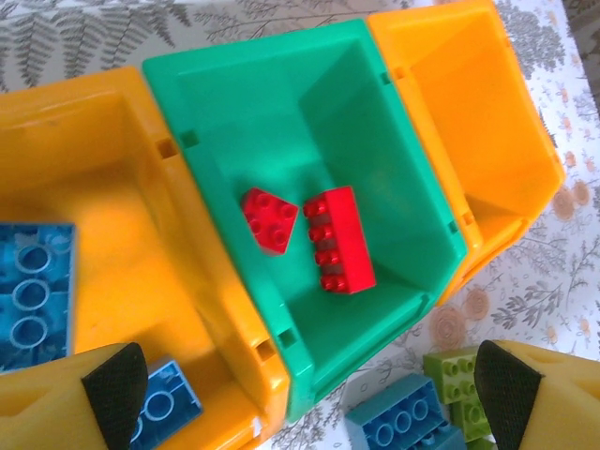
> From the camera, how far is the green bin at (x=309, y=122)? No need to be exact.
10 inches
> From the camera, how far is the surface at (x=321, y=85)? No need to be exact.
9 inches
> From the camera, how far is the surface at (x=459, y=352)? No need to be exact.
11 inches
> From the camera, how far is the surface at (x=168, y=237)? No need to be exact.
7 inches
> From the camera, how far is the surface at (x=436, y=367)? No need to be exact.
11 inches
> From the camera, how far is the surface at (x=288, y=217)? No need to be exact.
8 inches
